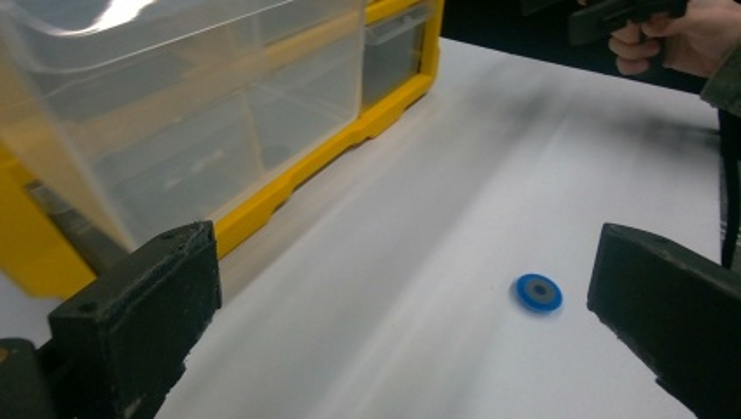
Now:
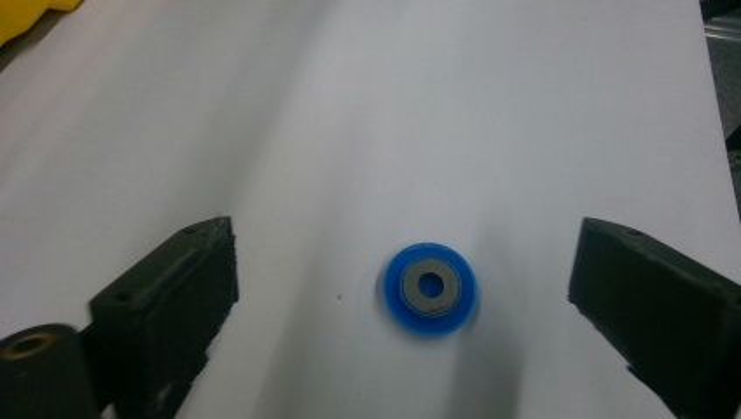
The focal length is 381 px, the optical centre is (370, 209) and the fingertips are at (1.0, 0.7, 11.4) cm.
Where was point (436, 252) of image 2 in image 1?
[544, 278]
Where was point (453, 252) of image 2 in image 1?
[553, 280]
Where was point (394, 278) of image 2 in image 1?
[522, 283]
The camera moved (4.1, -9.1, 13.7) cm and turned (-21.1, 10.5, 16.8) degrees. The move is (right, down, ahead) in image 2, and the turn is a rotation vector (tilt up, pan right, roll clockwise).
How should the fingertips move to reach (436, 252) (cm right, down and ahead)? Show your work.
Same point in image 1: (544, 278)
Lens distortion: small
Without the rotation = (544, 278) rotated by (21.1, -10.5, -16.8) degrees = (460, 96)
Shift in y = 96 - 252 = -156 px
Pixels from centre = 96 - 209 = -113 px
Depth = (focal length · move down - pixels from centre · move ahead) / shift = (381 · (-9.1) - (-113) · 13.7) / (-156) = (-3467.1 - (-1548.1)) / (-156) = -1919 / (-156) = 12.3 cm
Right of the camera = (x - centre x) · depth / focal length = (436 - 370) · 12.3 / 381 = 2.1 cm
Down from the camera = (y - centre y) · depth / focal length = (252 - 209) · 12.3 / 381 = 1.4 cm
Offset = (right, down, depth) - fingertips = (2.1, 1.4, 12.3) - (1.0, 0.7, 11.4) = (1.1, 0.7, 0.9) cm
Between the fingers? maybe
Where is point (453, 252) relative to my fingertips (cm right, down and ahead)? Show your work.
Same point in image 1: (553, 280)
Lens distortion: small
Without the rotation = (553, 280) rotated by (21.1, -10.5, -16.8) degrees = (468, 96)
Shift in y = 96 - 252 = -156 px
Pixels from centre = 96 - 209 = -113 px
Depth = (focal length · move down - pixels from centre · move ahead) / shift = (381 · (-9.1) - (-113) · 13.7) / (-156) = (-3467.1 - (-1548.1)) / (-156) = -1919 / (-156) = 12.3 cm
Right of the camera = (x - centre x) · depth / focal length = (453 - 370) · 12.3 / 381 = 2.7 cm
Down from the camera = (y - centre y) · depth / focal length = (252 - 209) · 12.3 / 381 = 1.4 cm
Offset = (right, down, depth) - fingertips = (2.7, 1.4, 12.3) - (1.0, 0.7, 11.4) = (1.7, 0.7, 0.9) cm
Between the fingers? maybe
